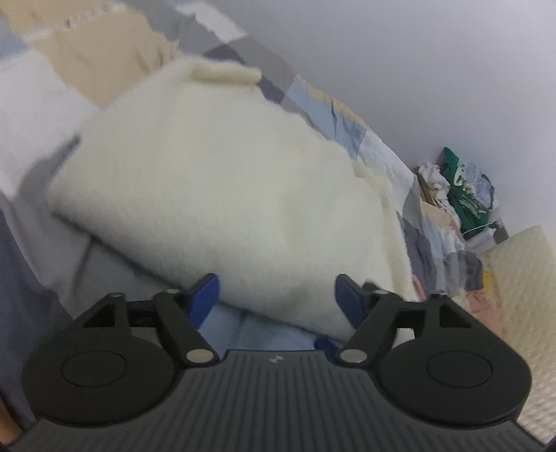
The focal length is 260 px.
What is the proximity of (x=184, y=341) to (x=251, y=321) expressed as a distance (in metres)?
0.164

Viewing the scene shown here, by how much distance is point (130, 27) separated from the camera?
0.965ft

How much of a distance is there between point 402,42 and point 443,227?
2.765 feet

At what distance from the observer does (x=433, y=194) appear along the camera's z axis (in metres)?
1.142

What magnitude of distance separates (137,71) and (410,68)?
1181 mm

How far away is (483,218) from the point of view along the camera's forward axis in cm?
110.4

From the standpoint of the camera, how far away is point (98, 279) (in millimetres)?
148

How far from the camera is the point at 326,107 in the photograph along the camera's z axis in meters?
0.667

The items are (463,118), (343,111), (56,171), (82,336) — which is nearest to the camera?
(82,336)

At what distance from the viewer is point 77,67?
0.656 ft

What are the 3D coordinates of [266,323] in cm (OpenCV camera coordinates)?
(-1.1, 9.7, 22.7)

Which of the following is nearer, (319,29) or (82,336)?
(82,336)

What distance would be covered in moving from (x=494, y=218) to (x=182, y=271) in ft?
5.396

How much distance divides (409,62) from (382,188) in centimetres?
90.8

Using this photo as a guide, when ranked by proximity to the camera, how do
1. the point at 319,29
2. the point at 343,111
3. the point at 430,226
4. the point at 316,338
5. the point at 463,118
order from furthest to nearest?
the point at 463,118 > the point at 319,29 > the point at 430,226 > the point at 343,111 > the point at 316,338

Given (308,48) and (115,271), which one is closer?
(115,271)

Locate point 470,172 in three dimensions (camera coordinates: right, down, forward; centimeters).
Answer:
(101.7, -24.5, 108.2)

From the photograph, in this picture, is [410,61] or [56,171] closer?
[56,171]

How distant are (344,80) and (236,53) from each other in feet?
2.549

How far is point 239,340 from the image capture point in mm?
204

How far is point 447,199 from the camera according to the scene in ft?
3.759

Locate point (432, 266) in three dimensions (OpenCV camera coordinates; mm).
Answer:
(440, 136, 640)

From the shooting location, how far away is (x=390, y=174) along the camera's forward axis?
2.166ft
